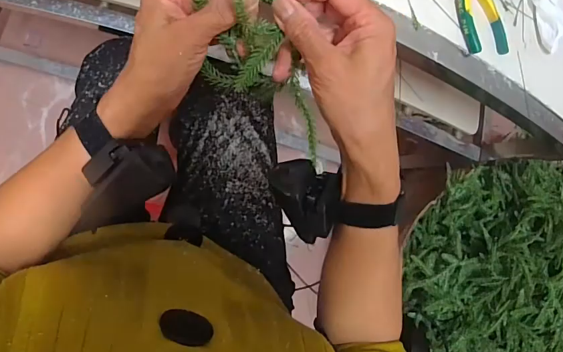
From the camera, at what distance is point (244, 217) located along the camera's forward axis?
470mm

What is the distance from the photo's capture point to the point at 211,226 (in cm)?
46.6

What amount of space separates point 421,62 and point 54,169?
34.5 cm

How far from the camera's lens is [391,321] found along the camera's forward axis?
1.126ft

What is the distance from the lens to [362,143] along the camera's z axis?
24.5 centimetres

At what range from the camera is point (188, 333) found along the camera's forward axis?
25.3cm

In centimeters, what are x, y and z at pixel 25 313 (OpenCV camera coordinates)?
(-14.2, 8.4, 19.4)

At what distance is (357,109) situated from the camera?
23.8 cm

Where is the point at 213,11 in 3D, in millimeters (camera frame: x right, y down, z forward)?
(-40, -105, 246)

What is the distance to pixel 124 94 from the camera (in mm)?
242

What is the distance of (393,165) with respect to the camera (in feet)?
0.863

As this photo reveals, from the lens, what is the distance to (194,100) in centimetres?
48.9

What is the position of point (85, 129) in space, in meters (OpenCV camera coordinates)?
(-0.129, -0.031, 0.250)

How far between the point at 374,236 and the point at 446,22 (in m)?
0.245
